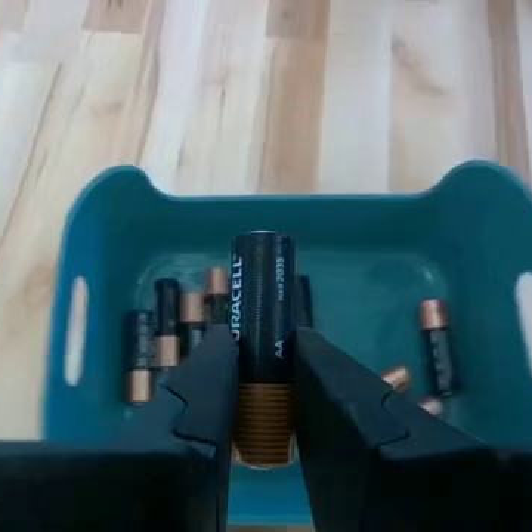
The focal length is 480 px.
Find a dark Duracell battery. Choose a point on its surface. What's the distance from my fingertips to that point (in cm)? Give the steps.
Where the fingertips would meet: at (264, 355), depth ≈ 11.0 cm
Dark Duracell battery: at (263, 249), depth ≈ 9.9 cm
Forward = object depth - fingertip depth = 9.9 - 11.0 = -1.1 cm
Right of the fingertips ≈ -0.1 cm
Down from the fingertips ≈ -2.4 cm
Total distance = sqrt(forward^2 + right^2 + down^2) = sqrt((-1.1)^2 + (-0.1)^2 + (-2.4)^2) = 2.6 cm
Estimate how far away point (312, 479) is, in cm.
8.4
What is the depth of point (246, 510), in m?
0.174
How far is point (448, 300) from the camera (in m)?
0.256
